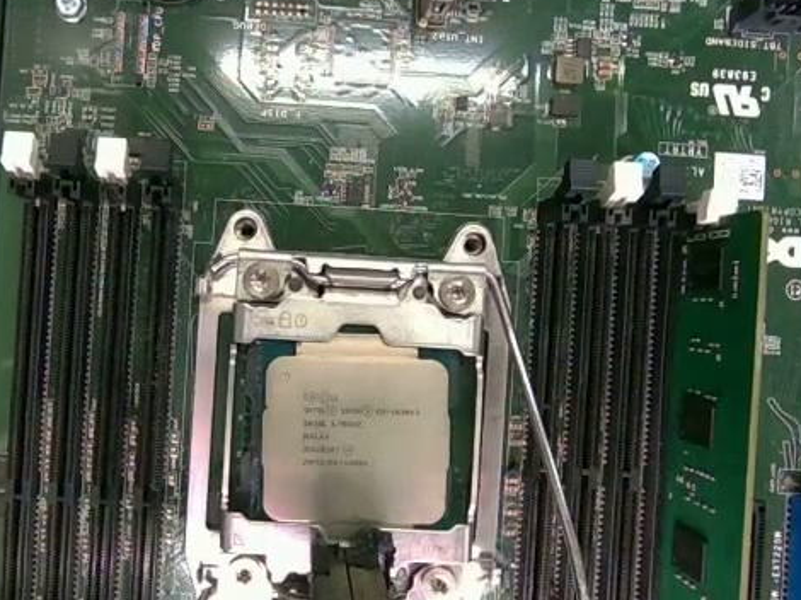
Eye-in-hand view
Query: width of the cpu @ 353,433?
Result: 4.4 centimeters
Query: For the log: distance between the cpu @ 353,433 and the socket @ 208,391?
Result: 3.6 centimeters
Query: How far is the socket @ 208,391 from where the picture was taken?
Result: 16.3 centimeters
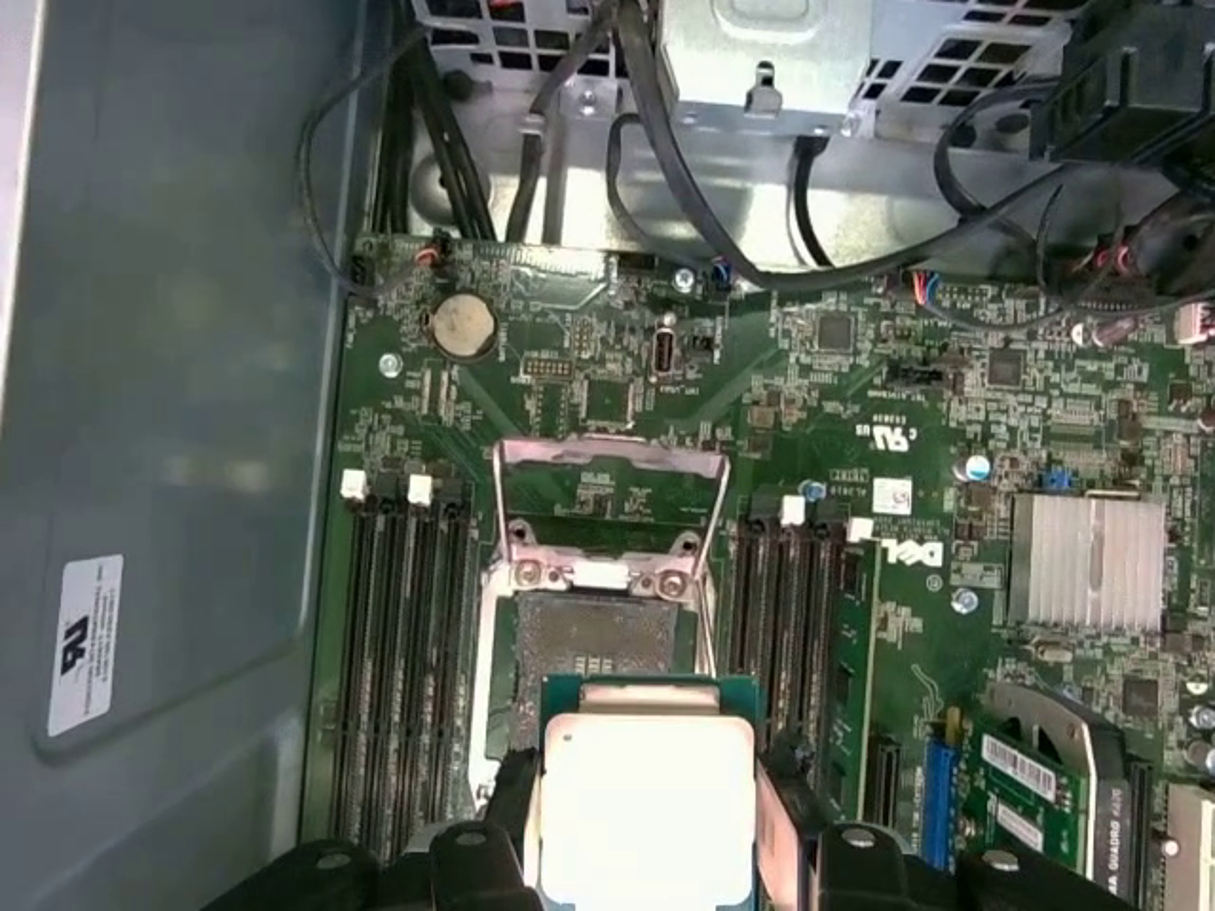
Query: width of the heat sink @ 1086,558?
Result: 4.7 centimeters
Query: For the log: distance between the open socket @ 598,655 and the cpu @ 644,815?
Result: 9.5 centimeters
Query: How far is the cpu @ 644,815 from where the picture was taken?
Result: 14.9 centimeters
